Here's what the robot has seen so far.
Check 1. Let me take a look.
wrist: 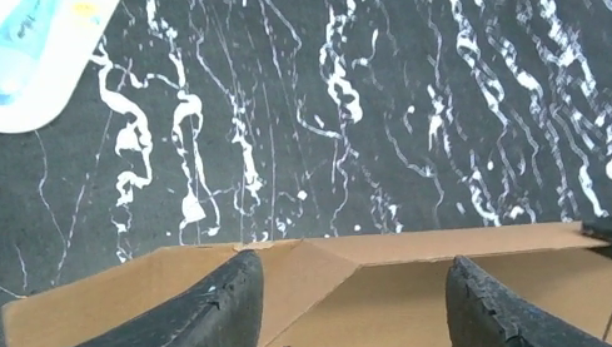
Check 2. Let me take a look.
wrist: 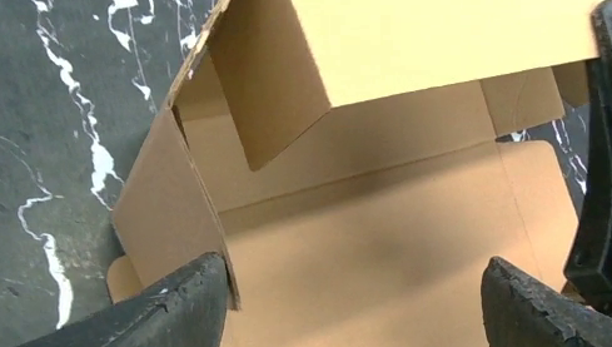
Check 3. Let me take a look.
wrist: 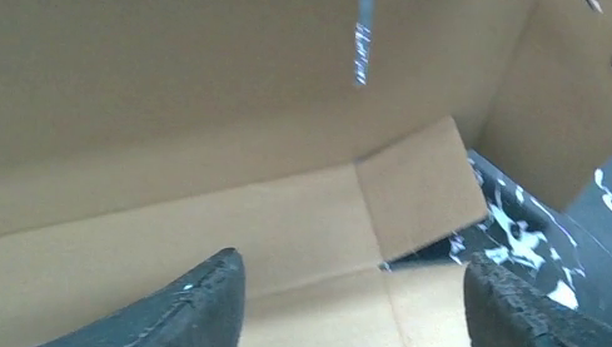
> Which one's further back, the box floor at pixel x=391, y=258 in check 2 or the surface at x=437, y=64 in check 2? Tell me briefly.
That would be the box floor at pixel x=391, y=258 in check 2.
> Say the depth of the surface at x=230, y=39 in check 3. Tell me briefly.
About 19.3 cm.
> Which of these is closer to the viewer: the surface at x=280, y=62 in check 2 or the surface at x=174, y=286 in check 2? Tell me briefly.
It looks like the surface at x=174, y=286 in check 2 is nearer.
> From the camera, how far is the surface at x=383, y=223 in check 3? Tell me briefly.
Its depth is about 26.6 cm.
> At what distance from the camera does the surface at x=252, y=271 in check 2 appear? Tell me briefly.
About 33.2 cm.
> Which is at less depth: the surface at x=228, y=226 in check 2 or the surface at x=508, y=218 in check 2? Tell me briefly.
The closer one is the surface at x=228, y=226 in check 2.
